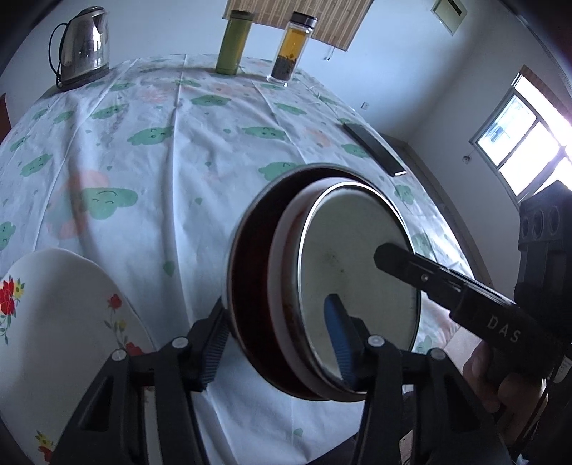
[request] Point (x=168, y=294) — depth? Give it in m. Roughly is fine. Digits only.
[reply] 0.15
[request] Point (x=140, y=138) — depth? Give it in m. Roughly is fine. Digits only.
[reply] 0.22
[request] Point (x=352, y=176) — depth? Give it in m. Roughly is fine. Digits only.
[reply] 0.12
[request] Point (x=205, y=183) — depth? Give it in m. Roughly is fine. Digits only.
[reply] 0.21
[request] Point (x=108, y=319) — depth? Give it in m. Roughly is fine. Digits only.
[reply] 0.10
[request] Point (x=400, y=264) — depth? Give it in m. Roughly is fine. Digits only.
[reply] 0.12
